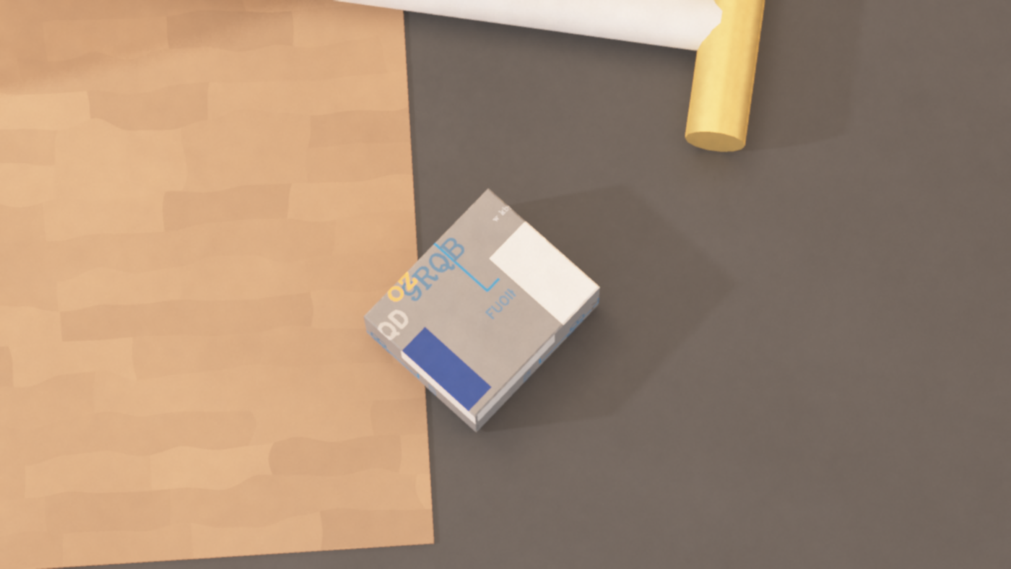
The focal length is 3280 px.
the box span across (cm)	8
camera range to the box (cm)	143
